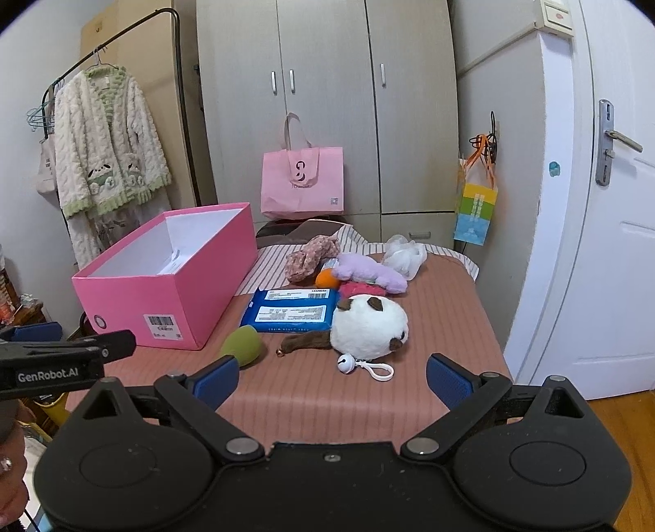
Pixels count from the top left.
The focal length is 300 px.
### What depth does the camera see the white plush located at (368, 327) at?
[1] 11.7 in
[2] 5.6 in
[1] 11.7 in

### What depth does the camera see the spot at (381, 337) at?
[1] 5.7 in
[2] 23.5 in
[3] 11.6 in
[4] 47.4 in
[3] 11.6 in

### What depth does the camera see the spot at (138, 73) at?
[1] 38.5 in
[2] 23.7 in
[1] 38.5 in

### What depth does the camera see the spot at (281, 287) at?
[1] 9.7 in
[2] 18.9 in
[2] 18.9 in

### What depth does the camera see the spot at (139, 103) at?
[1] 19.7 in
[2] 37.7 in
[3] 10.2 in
[2] 37.7 in

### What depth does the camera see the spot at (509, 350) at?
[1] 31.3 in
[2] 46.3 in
[1] 31.3 in

